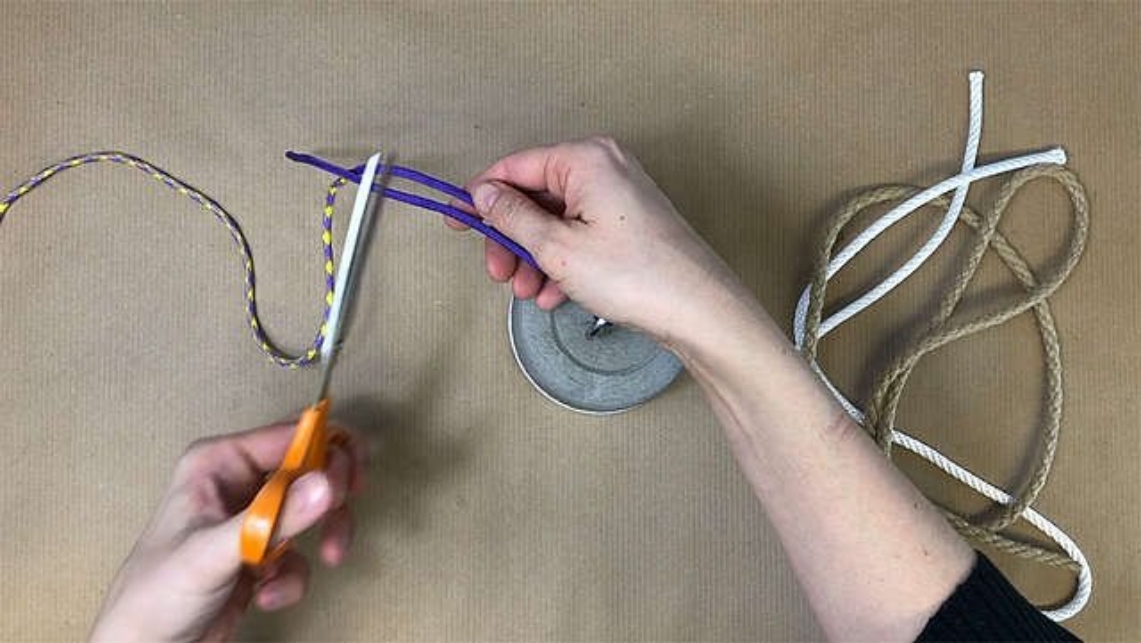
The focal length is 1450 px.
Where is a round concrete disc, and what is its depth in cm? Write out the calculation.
Location: (587, 358)
Edges: (508, 330), (667, 385)
Size in pixels = sqrt((667 - 508)**2 + (385 - 330)**2) = 168 px
Physical size ~ 9.6 cm
Distance = focal length * physical size / size in pixels = 1450 * 9.6 / 168 = 82.9 cm
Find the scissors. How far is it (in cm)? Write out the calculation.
Location: (316, 414)
Edges: (259, 563), (377, 154)
Size in pixels = sqrt((377 - 259)**2 + (563 - 154)**2) = 426 px
Physical size ~ 20.9 cm
Distance = focal length * physical size / size in pixels = 1450 * 20.9 / 426 = 71.1 cm
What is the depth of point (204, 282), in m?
0.819
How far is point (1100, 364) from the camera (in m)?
0.853
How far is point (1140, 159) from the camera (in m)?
0.869
